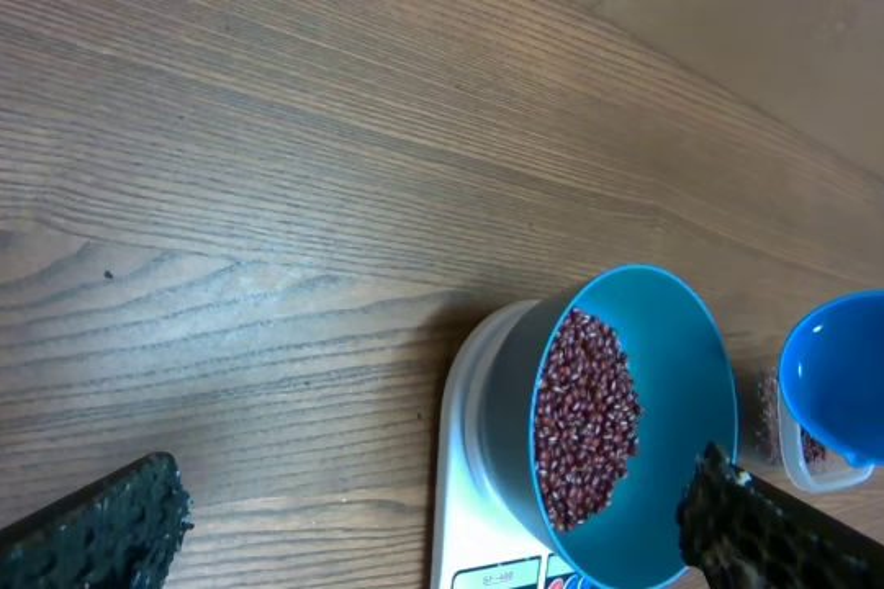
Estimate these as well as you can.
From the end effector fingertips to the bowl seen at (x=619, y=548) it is 25 cm.
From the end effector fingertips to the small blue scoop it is 29 cm.
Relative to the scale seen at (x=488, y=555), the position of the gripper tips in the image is higher.
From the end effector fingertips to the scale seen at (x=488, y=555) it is 25 cm.
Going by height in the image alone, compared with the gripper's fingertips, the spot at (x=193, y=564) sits lower.
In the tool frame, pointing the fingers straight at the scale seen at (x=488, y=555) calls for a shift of 3 cm to the right and 20 cm down.
